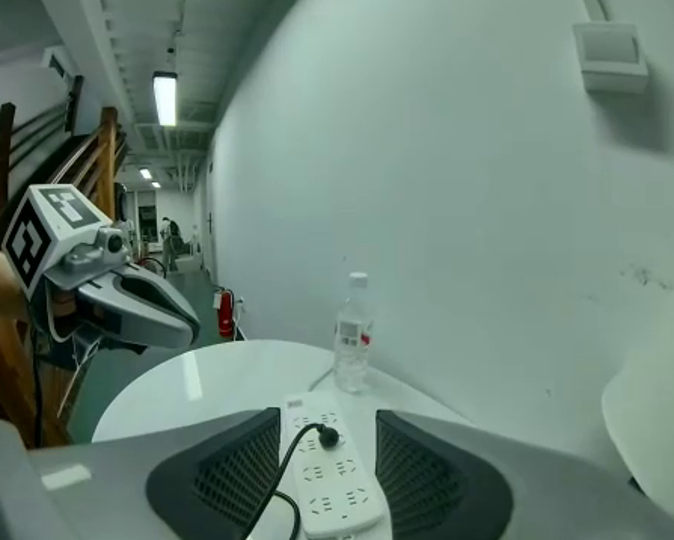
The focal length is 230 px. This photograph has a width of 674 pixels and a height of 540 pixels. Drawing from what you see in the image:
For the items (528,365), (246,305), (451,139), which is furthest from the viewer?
(246,305)

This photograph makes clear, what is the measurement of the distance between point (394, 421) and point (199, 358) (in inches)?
20.66

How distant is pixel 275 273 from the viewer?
104.5 centimetres

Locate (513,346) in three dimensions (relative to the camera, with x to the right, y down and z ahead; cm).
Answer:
(26.6, 10.6, 28.0)

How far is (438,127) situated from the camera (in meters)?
0.361

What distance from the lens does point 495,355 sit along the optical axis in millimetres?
302

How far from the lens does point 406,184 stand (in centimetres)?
43.1

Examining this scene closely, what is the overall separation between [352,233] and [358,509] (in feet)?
1.760

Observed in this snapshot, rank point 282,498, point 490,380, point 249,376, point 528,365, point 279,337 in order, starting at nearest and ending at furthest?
point 282,498 → point 528,365 → point 490,380 → point 249,376 → point 279,337

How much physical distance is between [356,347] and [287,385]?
168mm

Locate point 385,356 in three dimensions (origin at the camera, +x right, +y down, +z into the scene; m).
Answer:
(0.114, 0.200, 0.497)

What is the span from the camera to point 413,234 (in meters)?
0.426

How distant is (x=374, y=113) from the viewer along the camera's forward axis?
1.562 feet

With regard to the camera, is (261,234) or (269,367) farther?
(261,234)

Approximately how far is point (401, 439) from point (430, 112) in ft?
1.594

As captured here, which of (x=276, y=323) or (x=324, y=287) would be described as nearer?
(x=324, y=287)

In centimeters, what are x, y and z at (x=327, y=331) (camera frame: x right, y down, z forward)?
(-2.8, 19.2, 69.7)

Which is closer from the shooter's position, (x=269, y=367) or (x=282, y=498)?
(x=282, y=498)

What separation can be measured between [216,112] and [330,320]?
11.206 feet

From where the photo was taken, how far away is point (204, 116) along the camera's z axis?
264.2 cm

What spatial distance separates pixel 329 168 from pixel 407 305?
0.441 meters

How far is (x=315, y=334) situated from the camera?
763 mm

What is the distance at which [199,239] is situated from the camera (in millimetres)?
4371
